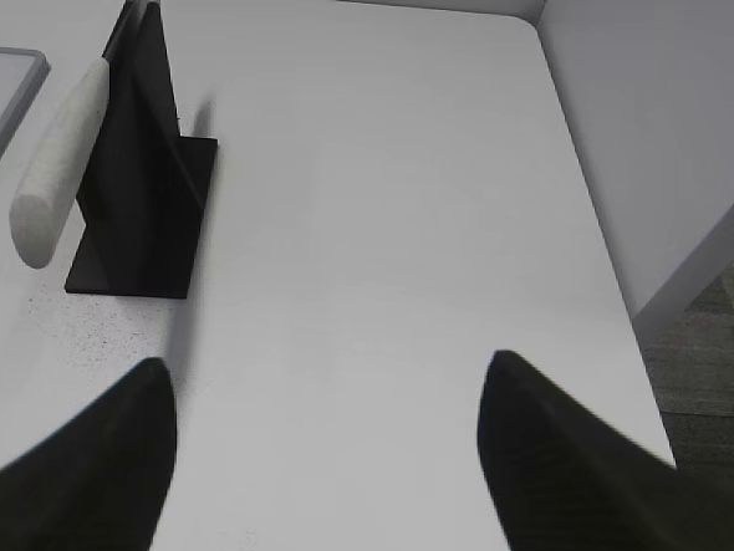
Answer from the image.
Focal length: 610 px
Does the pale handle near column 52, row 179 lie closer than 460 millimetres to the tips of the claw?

yep

